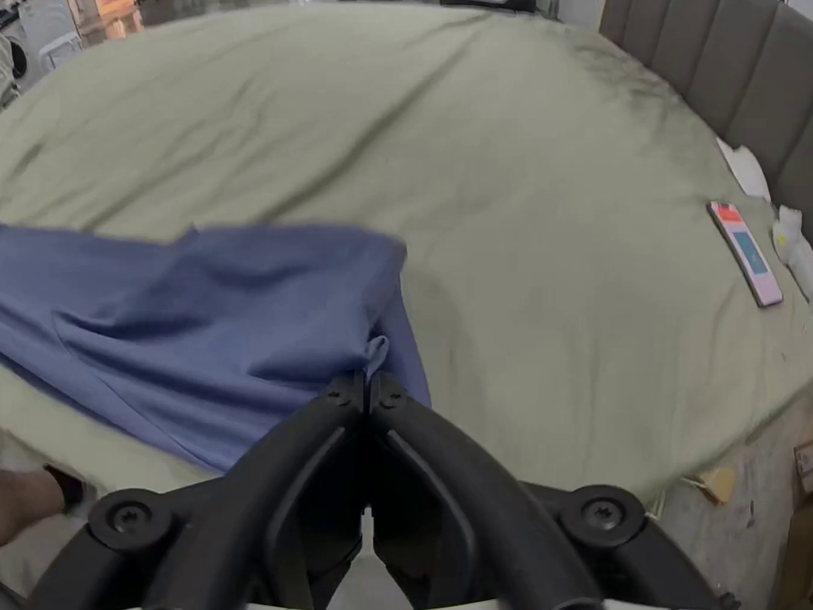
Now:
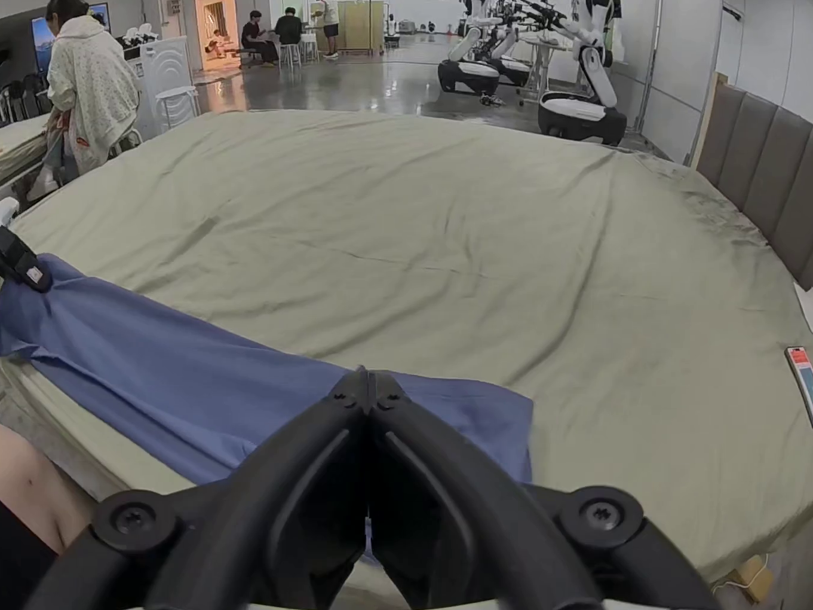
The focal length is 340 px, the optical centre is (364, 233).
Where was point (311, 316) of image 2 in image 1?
[82, 199]
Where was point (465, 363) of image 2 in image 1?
[202, 214]
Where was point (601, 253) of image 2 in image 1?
[431, 90]
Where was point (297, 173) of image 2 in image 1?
[124, 79]
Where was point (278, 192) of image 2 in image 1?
[100, 100]
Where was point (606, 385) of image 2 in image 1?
[390, 226]
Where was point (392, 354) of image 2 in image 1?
[133, 217]
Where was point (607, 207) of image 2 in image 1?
[459, 52]
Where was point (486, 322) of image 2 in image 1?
[242, 168]
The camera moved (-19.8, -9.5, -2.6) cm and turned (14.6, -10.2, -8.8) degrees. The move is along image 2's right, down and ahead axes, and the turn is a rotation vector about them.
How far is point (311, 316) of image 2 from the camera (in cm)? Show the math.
Match in image 1: (82, 199)
Lens distortion: too large to triangulate
Depth by eye ≈ 38.1 cm
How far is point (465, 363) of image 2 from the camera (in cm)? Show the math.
Match in image 1: (202, 214)
Lens distortion: too large to triangulate
Depth by eye ≈ 32.6 cm
